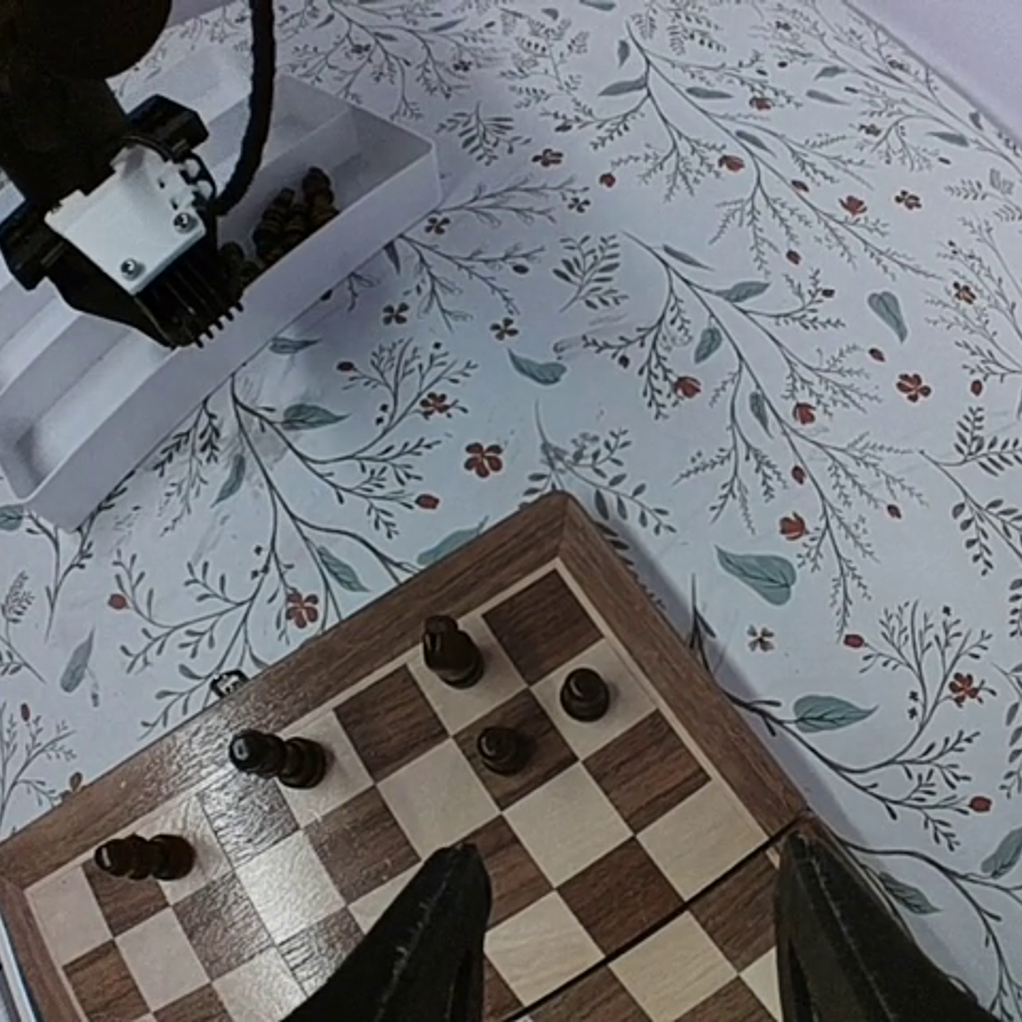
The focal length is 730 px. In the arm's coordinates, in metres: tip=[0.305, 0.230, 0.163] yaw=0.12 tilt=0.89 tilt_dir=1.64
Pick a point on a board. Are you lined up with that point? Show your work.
Board: pixel (631, 810)
Spot straight below the gripper: (604, 852)
Gap right in the picture ≈ 0.009 m
Gap up in the picture ≈ 0.014 m
Picture right, in the arm's axes = (cos(yaw), sin(yaw)) = (cos(0.12), sin(0.12)) = (0.993, 0.120)
Picture up, in the arm's axes = (-sin(yaw), cos(yaw)) = (-0.120, 0.993)
Move = gap right × picture right + gap up × picture up = 0.009 × (0.993, 0.120) + 0.014 × (-0.120, 0.993) = (0.007, 0.015) m
New position = tip + move = (0.305, 0.230) + (0.007, 0.015) = (0.312, 0.245) m
Distance to move = √(0.007² + 0.015²) = 0.017 m
Lined up (within 0.02 m)? 0.017 < 0.02, so yes
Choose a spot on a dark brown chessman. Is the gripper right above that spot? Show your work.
Dark brown chessman: pixel (452, 654)
Spot straight below the gripper: (604, 852)
Gap right in the picture ≈ -0.046 m
Gap up in the picture ≈ 0.061 m
Picture right, in the arm's axes = (cos(yaw), sin(yaw)) = (cos(0.12), sin(0.12)) = (0.993, 0.120)
Picture up, in the arm's axes = (-sin(yaw), cos(yaw)) = (-0.120, 0.993)
Move = gap right × picture right + gap up × picture up = -0.046 × (0.993, 0.120) + 0.061 × (-0.120, 0.993) = (-0.053, 0.055) m
New position = tip + move = (0.305, 0.230) + (-0.053, 0.055) = (0.252, 0.285) m
Distance to move = √((-0.053)² + 0.055²) = 0.076 m
Lined up (within 0.02 m)? 0.076 ≥ 0.02, so no
